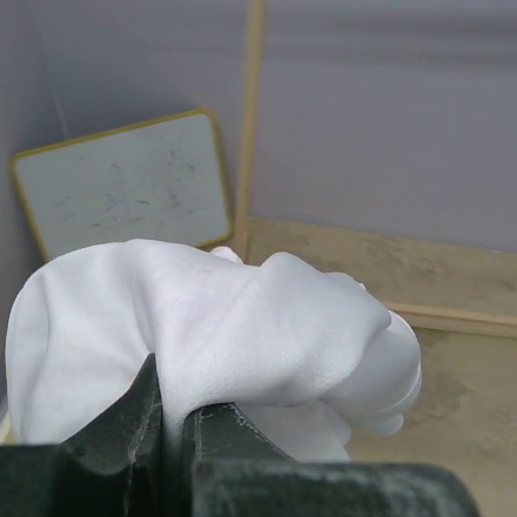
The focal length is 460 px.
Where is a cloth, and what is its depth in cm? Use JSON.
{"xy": [286, 340], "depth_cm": 11.8}
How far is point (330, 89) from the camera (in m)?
0.621
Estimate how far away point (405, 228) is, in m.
0.786
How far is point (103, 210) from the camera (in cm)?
69.5
